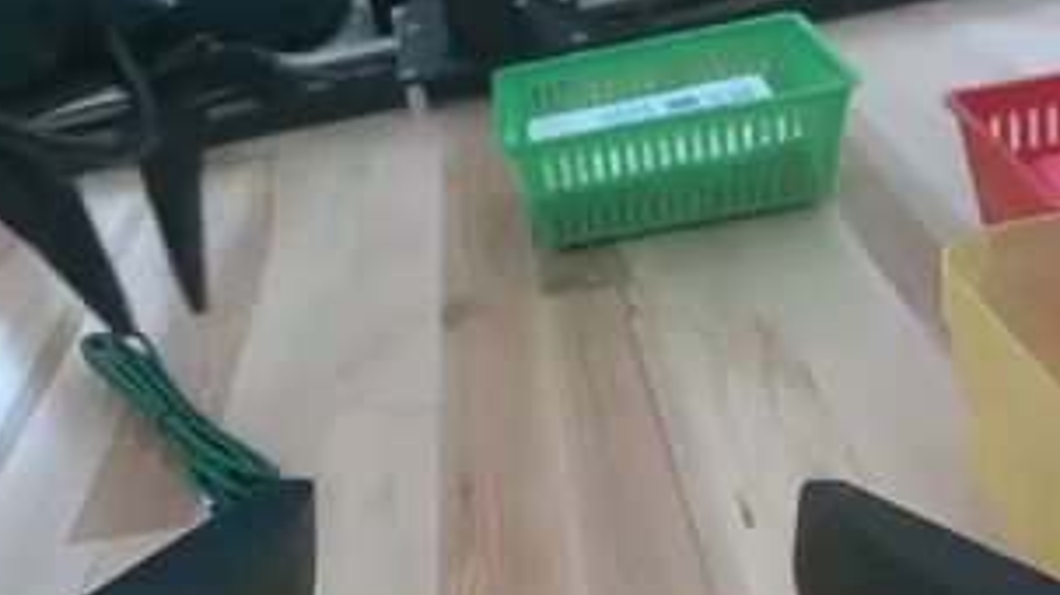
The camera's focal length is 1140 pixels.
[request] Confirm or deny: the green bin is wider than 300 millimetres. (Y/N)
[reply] N
